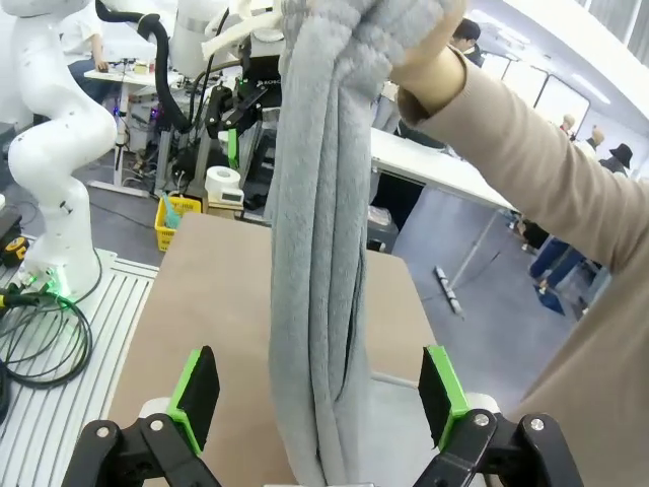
Q: How far is the beige sleeve located at [506, 152] from where the picture was taken (cm)? Answer in a sentence.
A: I'd estimate 30.0 cm.
Q: How far from the camera would you say the spot at pixel [106, 284] is (cm)? Answer in a sentence.
A: The depth is 76.9 cm.
Q: Am I right that the spot at pixel [599, 332] is closer to the camera than the spot at pixel [552, 174], or not?
A: no
Q: does the spot at pixel [124, 247] sit further than 85 cm away from the lens
A: yes
Q: At what distance from the camera does the spot at pixel [465, 122] appear (cm)? Tell me briefly.
A: Looks like 28.1 cm.
Q: farther from camera: the spot at pixel [489, 114] than the spot at pixel [600, 419]?
A: no
